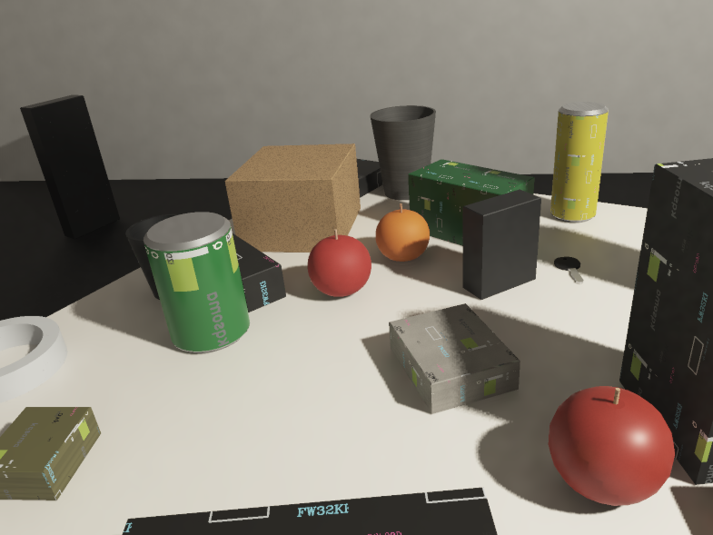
What is the depth value of the box located at (500, 242), in m? No need to be exact.
0.55 m

how far the key located at (569, 266) from the cup located at (402, 144)
In m, please. No need to be exact.
0.28 m

Which object lies further away from the lens, the point at (648, 390) or the key located at (569, 266)?
the key located at (569, 266)

How far from the camera would you say the point at (632, 411) is, in m? No need to be exact.
0.33 m

What's the depth of the cup located at (402, 144) in this frame, in m? No need to be exact.
0.76 m

Who's closer to the camera, the point at (87, 505) or the point at (400, 375)?
the point at (87, 505)

Which lies at the greater depth: the point at (704, 223) or the point at (359, 251)?
the point at (359, 251)

How far is the box located at (500, 242) from the point at (381, 281), in m? No need to be exact.
0.13 m

